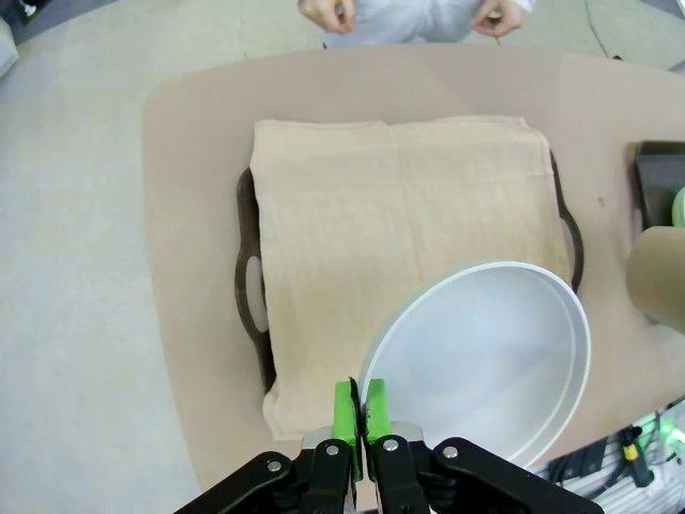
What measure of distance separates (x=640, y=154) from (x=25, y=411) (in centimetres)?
198.1

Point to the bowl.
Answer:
(481, 363)

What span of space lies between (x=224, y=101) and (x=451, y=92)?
11.62 inches

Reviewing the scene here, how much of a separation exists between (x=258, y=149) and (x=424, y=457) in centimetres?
38.3

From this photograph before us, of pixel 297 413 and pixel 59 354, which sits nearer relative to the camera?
pixel 297 413

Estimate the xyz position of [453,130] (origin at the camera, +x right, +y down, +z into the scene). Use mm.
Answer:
(149, -174, 464)

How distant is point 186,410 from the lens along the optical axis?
1.377 ft

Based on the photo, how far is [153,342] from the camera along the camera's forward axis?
1.182 m

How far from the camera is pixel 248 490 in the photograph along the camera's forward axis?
0.084 metres

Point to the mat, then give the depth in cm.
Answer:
[395, 215], 44.1 cm

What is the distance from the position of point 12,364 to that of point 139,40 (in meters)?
1.342

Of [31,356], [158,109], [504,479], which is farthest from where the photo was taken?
[31,356]

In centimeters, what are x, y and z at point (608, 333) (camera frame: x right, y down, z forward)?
(43.7, 11.0, 51.4)

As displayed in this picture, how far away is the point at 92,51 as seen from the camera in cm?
113.9

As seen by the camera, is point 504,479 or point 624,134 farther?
point 624,134

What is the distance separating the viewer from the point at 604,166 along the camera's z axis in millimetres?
519

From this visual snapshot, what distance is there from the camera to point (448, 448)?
96 mm

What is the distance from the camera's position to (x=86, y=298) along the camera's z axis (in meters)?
1.148

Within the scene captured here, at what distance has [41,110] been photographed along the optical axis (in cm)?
110.7
